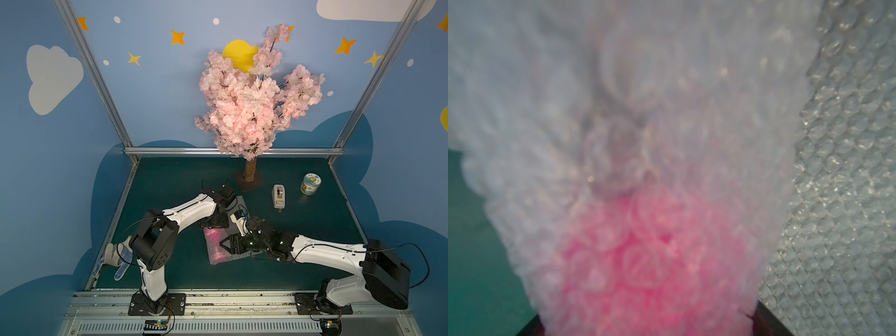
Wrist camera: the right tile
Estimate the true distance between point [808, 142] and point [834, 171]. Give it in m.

About 0.023 m apart.

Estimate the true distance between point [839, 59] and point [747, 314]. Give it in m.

About 0.117 m apart.

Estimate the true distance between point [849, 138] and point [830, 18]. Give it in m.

About 0.056 m apart.

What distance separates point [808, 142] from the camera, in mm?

About 109 mm.

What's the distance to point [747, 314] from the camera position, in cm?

Around 8.1 cm.

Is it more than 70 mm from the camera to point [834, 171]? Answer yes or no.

Yes

